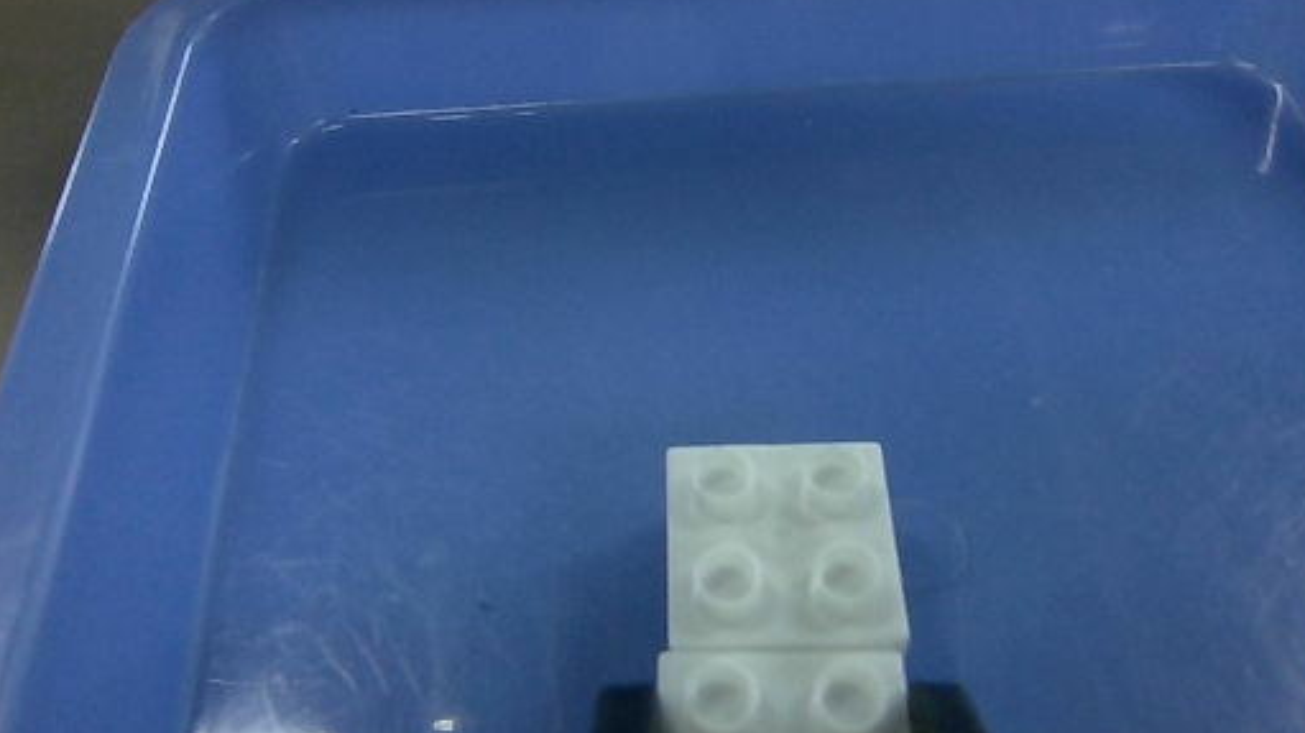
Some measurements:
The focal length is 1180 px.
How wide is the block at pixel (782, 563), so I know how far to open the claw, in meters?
0.031

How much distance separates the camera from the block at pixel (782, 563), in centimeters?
16.0

